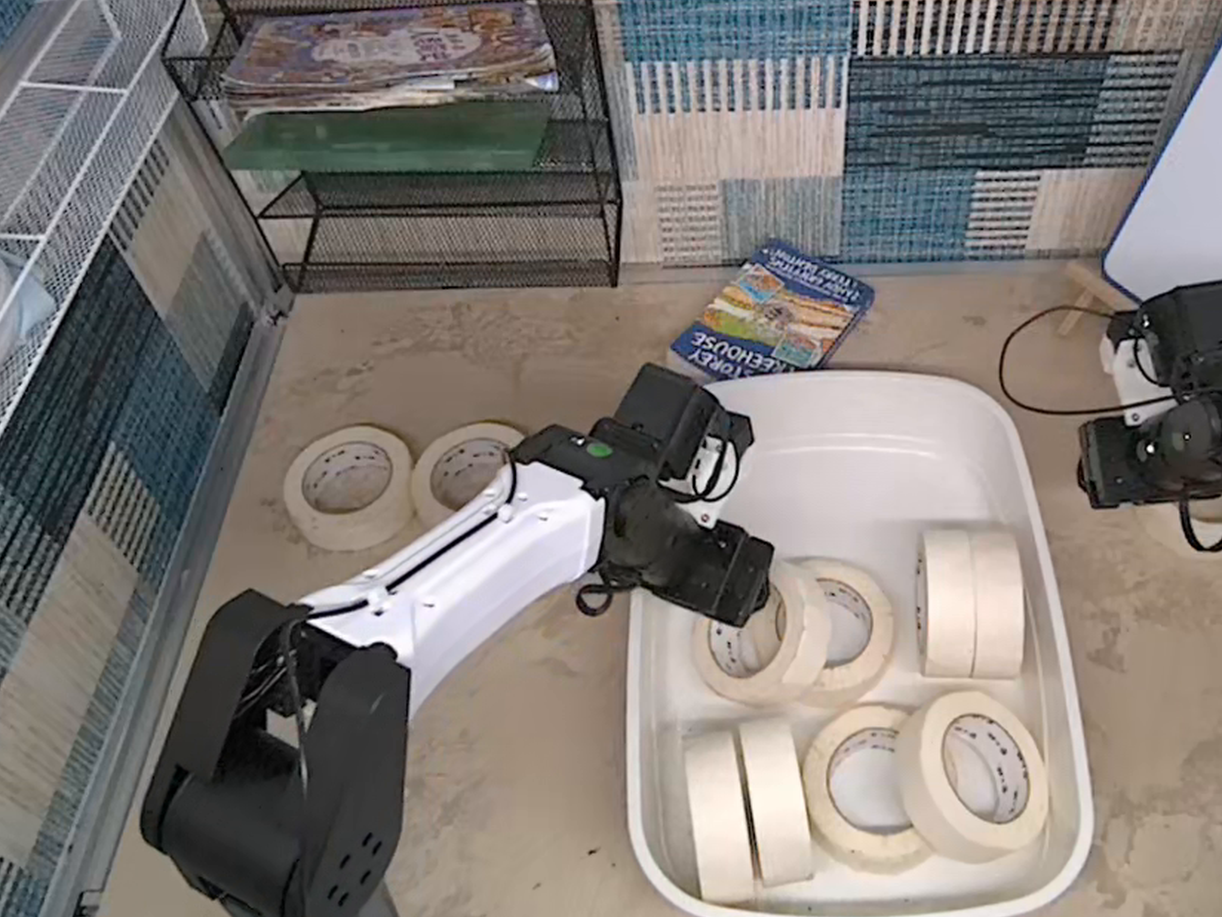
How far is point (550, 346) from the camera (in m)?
1.176
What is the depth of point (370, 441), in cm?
105.7
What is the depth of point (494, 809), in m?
0.871
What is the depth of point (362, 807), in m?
0.468
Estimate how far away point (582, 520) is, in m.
0.623
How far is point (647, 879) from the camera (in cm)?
75.4
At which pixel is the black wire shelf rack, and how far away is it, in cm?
(493, 166), 95.5 cm
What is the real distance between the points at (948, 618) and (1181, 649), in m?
0.242
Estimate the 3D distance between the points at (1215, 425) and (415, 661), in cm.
46.9
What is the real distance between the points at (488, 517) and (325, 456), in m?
0.537
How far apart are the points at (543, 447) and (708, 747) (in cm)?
26.6
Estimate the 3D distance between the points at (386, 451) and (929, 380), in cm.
50.7
